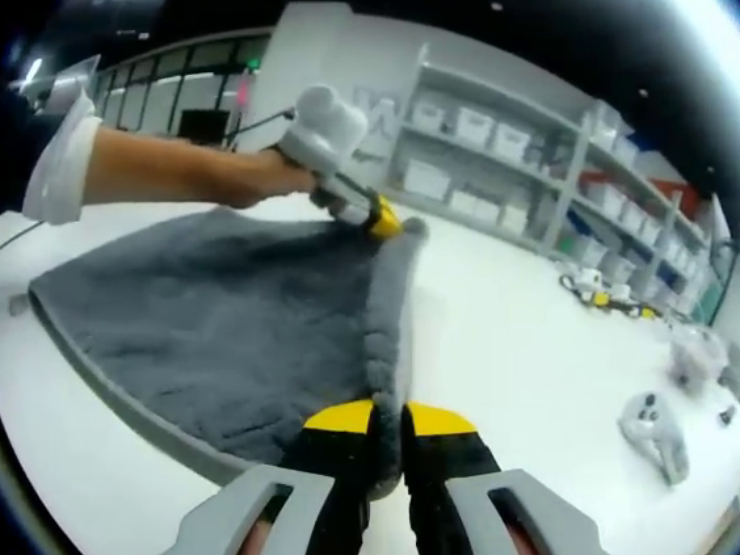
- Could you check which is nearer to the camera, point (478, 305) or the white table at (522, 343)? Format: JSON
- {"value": "white table at (522, 343)"}
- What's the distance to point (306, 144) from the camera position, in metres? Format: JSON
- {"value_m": 0.224}
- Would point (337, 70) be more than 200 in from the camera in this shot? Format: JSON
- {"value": false}
